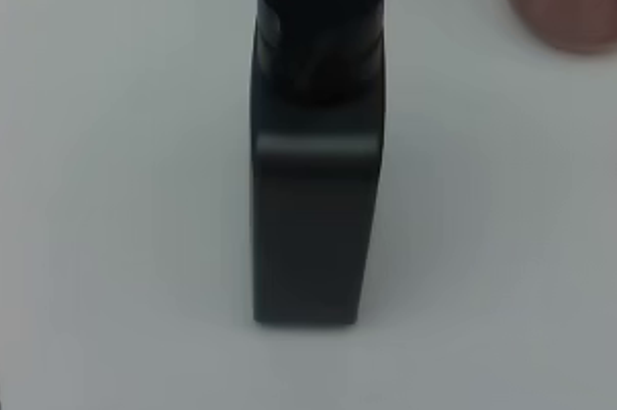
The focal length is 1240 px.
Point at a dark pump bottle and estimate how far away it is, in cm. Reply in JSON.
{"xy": [321, 64], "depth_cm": 28.4}
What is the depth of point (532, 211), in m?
0.430
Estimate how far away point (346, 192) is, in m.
0.309
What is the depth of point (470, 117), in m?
0.452
